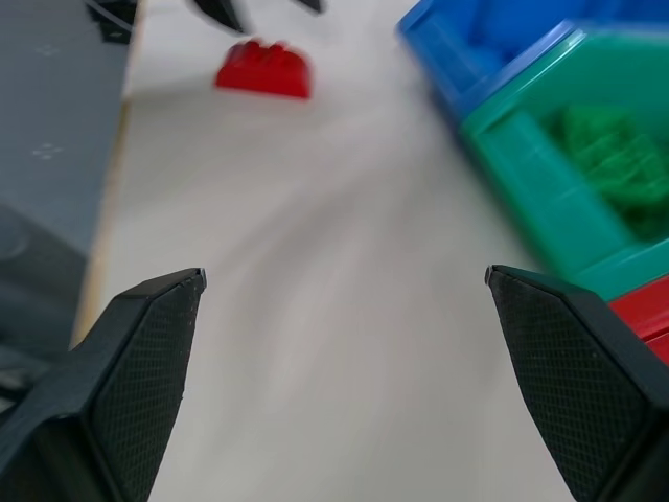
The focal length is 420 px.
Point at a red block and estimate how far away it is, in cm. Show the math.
Location: (254, 67)
Edge pixels: (225, 62), (309, 73)
Apparent span = √((309 - 225)² + (73 - 62)²) = 85 px
True span ≈ 5.3 cm
Depth = focal length · true span / apparent span = 420 · 5.3 / 85 = 26.2 cm
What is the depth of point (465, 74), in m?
0.230
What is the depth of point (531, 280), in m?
0.085
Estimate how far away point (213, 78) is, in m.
0.268
